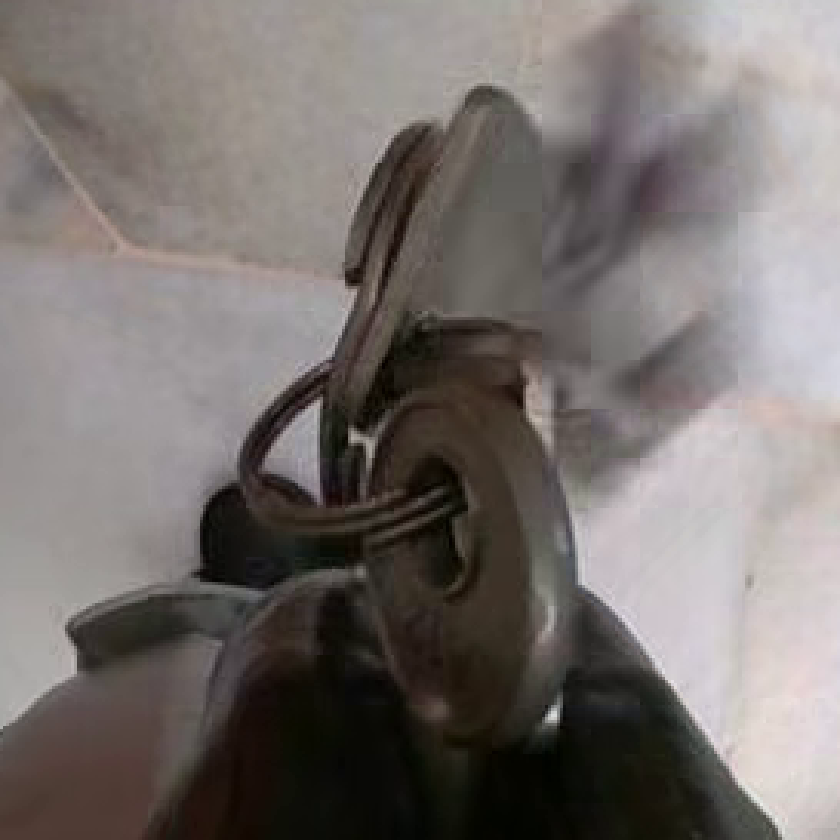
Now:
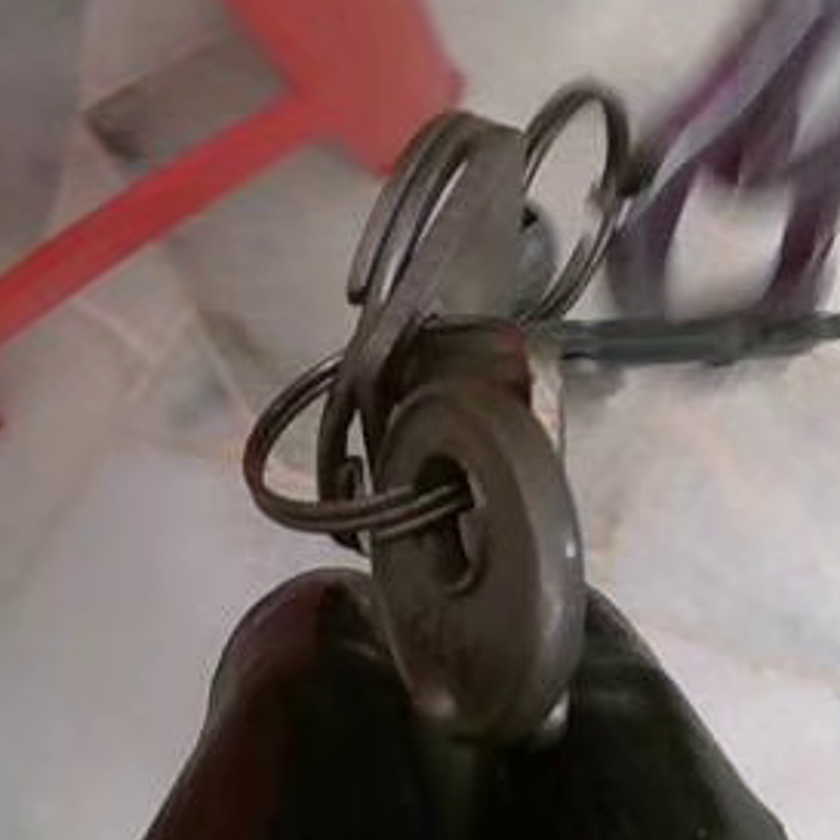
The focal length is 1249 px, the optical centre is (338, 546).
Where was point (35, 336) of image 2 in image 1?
out of view
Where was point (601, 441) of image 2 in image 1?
hidden
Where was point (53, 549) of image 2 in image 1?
out of view
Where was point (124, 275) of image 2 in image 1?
out of view
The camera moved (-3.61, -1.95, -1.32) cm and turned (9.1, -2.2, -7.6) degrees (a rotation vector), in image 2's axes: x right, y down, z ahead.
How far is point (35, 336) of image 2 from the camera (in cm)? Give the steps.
Same point in image 1: out of view, so can't triangulate
Estimated depth ≈ 66.0 cm
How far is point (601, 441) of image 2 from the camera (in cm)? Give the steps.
Same point in image 1: hidden, so can't triangulate
Estimated depth ≈ 64.0 cm
